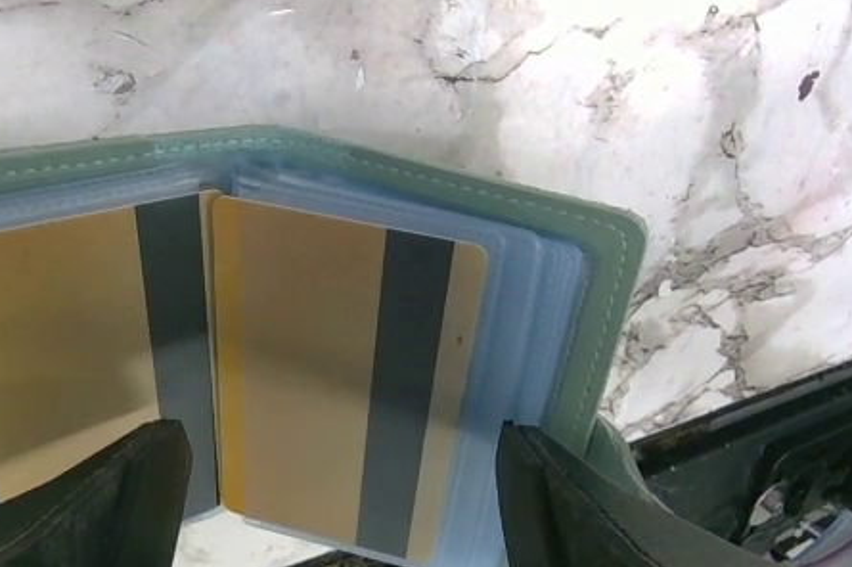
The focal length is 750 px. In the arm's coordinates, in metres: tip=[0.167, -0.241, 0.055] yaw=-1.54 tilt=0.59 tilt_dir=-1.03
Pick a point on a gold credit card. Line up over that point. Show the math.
Gold credit card: pixel (343, 318)
Spot straight below the gripper: (300, 393)
Gap right in the image ~ 0.008 m
Gap up in the image ~ 0.020 m
Image right, in the arm's axes = (cos(yaw), sin(yaw)) = (cos(-1.54), sin(-1.54)) = (0.031, -1.000)
Image up, in the arm's axes = (-sin(yaw), cos(yaw)) = (1.000, 0.031)
Move = gap right * image right + gap up * image up = 0.008 * (0.031, -1.000) + 0.020 * (1.000, 0.031) = (0.020, -0.007) m
Goal = tip + move = (0.167, -0.241) + (0.020, -0.007) = (0.187, -0.248) m
Length of the move = sqrt(0.020**2 + (-0.007)**2) = 0.021 m
Lined up to begin with (within 0.02 m)? 0.021 >= 0.02, so no
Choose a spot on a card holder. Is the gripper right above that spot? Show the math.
Card holder: pixel (20, 299)
Spot straight below the gripper: (300, 393)
Gap right in the image ~ -0.048 m
Gap up in the image ~ 0.030 m
Image right, in the arm's axes = (cos(yaw), sin(yaw)) = (cos(-1.54), sin(-1.54)) = (0.031, -1.000)
Image up, in the arm's axes = (-sin(yaw), cos(yaw)) = (1.000, 0.031)
Move = gap right * image right + gap up * image up = -0.048 * (0.031, -1.000) + 0.030 * (1.000, 0.031) = (0.029, 0.049) m
Goal = tip + move = (0.167, -0.241) + (0.029, 0.049) = (0.196, -0.192) m
Length of the move = sqrt(0.029**2 + 0.049**2) = 0.057 m
Lined up (within 0.02 m)? 0.057 >= 0.02, so no
